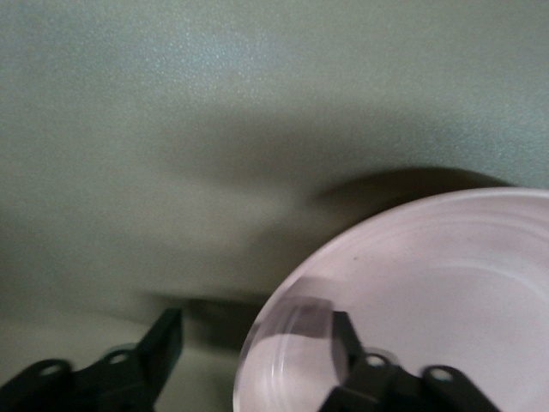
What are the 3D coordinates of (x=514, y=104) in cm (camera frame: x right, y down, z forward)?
(9.3, -4.2, 13.0)

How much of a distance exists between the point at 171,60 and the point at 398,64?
0.087 m

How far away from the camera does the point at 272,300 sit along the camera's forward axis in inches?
5.46

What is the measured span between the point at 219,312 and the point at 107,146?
90 mm

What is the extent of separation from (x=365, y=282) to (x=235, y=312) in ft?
0.208

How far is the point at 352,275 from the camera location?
0.497 feet

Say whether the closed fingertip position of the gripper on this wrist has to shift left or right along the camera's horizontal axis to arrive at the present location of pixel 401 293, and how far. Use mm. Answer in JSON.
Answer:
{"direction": "right", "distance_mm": 68}

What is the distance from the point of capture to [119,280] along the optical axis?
0.514ft

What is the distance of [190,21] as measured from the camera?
0.124 meters

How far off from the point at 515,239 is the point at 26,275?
8.83 inches

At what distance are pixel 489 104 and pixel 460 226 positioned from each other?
0.165ft

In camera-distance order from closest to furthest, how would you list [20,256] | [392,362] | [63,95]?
[392,362]
[63,95]
[20,256]

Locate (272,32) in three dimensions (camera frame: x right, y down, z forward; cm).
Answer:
(-0.2, -6.7, 12.5)

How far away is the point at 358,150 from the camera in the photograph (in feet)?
0.448

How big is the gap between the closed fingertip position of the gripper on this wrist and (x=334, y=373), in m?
0.045

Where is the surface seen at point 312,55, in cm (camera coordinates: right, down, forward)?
(1.4, -5.9, 12.7)

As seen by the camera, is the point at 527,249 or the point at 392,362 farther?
the point at 527,249

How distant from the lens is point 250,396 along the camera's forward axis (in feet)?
0.523

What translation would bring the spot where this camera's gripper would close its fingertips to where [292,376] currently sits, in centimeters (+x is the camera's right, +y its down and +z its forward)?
(1.8, 2.2, 0.4)

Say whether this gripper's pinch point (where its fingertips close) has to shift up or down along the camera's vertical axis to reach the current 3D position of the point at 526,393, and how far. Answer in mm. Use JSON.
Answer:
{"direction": "down", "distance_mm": 31}

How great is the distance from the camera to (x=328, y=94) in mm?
131

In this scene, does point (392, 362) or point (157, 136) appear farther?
point (157, 136)

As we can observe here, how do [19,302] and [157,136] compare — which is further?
[19,302]

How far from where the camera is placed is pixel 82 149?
0.139 m

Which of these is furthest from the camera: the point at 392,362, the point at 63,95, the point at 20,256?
the point at 20,256

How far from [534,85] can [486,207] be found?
5.0 cm

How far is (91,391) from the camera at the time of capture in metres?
0.101
